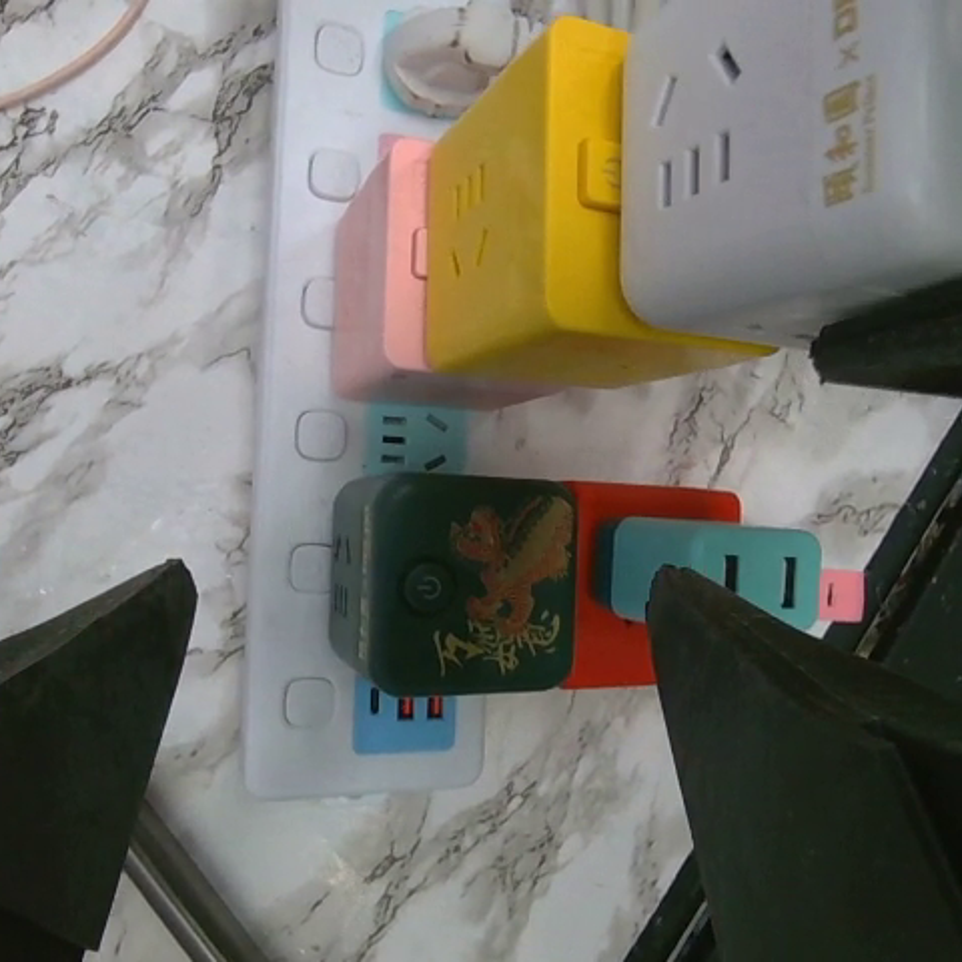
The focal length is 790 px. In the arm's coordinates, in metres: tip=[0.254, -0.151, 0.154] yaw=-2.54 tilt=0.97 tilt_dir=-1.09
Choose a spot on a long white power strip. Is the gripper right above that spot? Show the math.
Long white power strip: at (337, 109)
Going straight down, the gripper lands at: (398, 582)
Gap right in the image ~ -0.015 m
Gap up in the image ~ 0.149 m
Image right, in the arm's axes = (cos(yaw), sin(yaw)) = (cos(-2.54), sin(-2.54)) = (-0.824, -0.566)
Image up, in the arm's axes = (-sin(yaw), cos(yaw)) = (0.566, -0.824)
Move = gap right * image right + gap up * image up = -0.015 * (-0.824, -0.566) + 0.149 * (0.566, -0.824) = (0.097, -0.114) m
New position = tip + move = (0.254, -0.151) + (0.097, -0.114) = (0.351, -0.265) m
Distance to move = sqrt(0.097**2 + (-0.114)**2) = 0.150 m
Lined up (within 0.02 m)? 0.150 >= 0.02, so no
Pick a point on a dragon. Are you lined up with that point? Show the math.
Dragon: at (524, 552)
Going straight down, the gripper lands at: (398, 582)
Gap right in the image ~ 0.034 m
Gap up in the image ~ 0.007 m
Image right, in the arm's axes = (cos(yaw), sin(yaw)) = (cos(-2.54), sin(-2.54)) = (-0.824, -0.566)
Image up, in the arm's axes = (-sin(yaw), cos(yaw)) = (0.566, -0.824)
Move = gap right * image right + gap up * image up = 0.034 * (-0.824, -0.566) + 0.007 * (0.566, -0.824) = (-0.024, -0.025) m
New position = tip + move = (0.254, -0.151) + (-0.024, -0.025) = (0.230, -0.176) m
Distance to move = sqrt((-0.024)**2 + (-0.025)**2) = 0.035 m
Lined up (within 0.02 m)? 0.035 >= 0.02, so no
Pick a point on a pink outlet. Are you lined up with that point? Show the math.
Pink outlet: at (381, 235)
Going straight down, the gripper lands at: (398, 582)
Gap right in the image ~ -0.005 m
Gap up in the image ~ 0.087 m
Image right, in the arm's axes = (cos(yaw), sin(yaw)) = (cos(-2.54), sin(-2.54)) = (-0.824, -0.566)
Image up, in the arm's axes = (-sin(yaw), cos(yaw)) = (0.566, -0.824)
Move = gap right * image right + gap up * image up = -0.005 * (-0.824, -0.566) + 0.087 * (0.566, -0.824) = (0.053, -0.069) m
New position = tip + move = (0.254, -0.151) + (0.053, -0.069) = (0.307, -0.220) m
Distance to move = sqrt(0.053**2 + (-0.069)**2) = 0.087 m
Lined up (within 0.02 m)? 0.087 >= 0.02, so no
